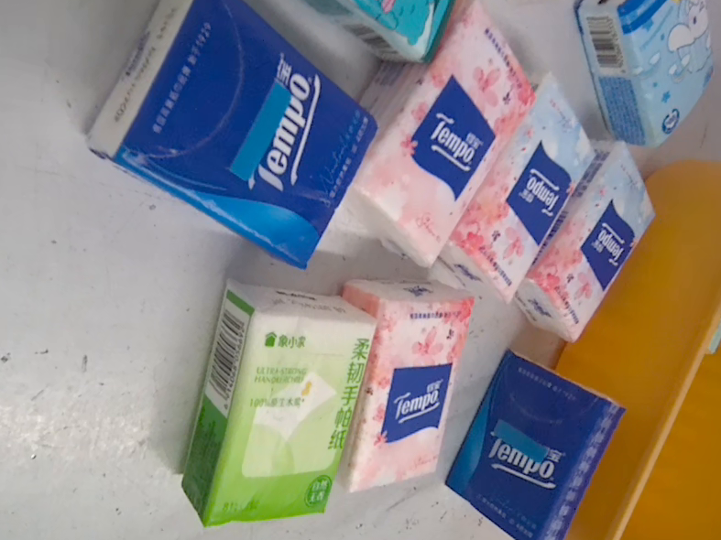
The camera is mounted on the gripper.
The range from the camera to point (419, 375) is 0.245 metres.
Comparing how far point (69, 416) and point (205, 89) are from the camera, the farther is point (69, 416).
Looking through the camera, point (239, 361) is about 0.192 metres away.
